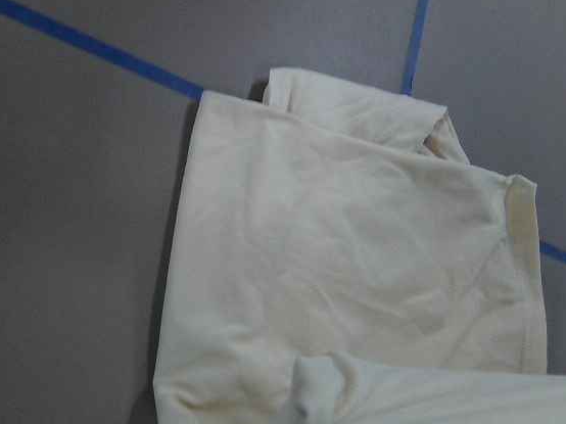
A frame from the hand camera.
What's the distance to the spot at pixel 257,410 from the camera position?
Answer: Depth: 11 in.
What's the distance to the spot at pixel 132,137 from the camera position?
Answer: Depth: 11 in.
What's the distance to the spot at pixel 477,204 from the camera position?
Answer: Depth: 15 in.
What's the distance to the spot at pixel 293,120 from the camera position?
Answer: Depth: 12 in.
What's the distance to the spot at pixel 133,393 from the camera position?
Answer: Depth: 10 in.
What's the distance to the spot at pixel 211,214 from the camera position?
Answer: Depth: 11 in.
